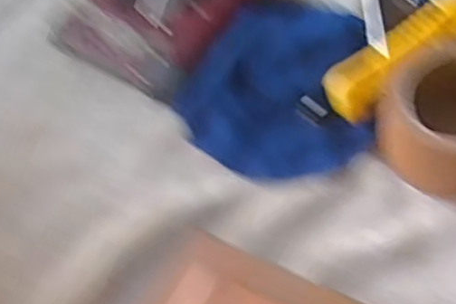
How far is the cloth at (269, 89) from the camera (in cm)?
52.6
